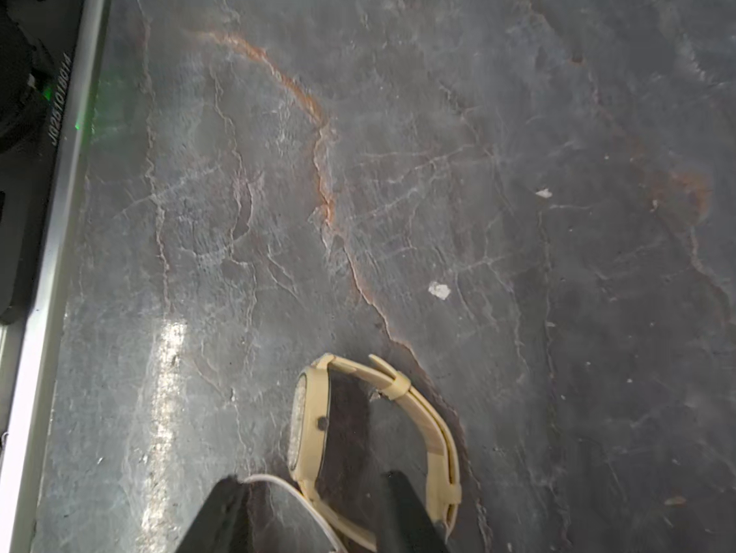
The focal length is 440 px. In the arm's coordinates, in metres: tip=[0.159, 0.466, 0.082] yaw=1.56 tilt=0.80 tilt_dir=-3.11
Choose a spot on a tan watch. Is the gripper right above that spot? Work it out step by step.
Tan watch: pixel (311, 405)
Spot straight below the gripper: (315, 489)
Offset right in the image ≈ -0.002 m
Offset up in the image ≈ 0.023 m
Image right, in the arm's axes = (cos(yaw), sin(yaw)) = (cos(1.56), sin(1.56)) = (0.011, 1.000)
Image up, in the arm's axes = (-sin(yaw), cos(yaw)) = (-1.000, 0.011)
Move = offset right × image right + offset up × image up = -0.002 × (0.011, 1.000) + 0.023 × (-1.000, 0.011) = (-0.023, -0.002) m
Target = tip + move = (0.159, 0.466) + (-0.023, -0.002) = (0.136, 0.464) m
Distance to move = √((-0.023)² + (-0.002)²) = 0.023 m
Lined up (within 0.02 m)? 0.023 ≥ 0.02, so no
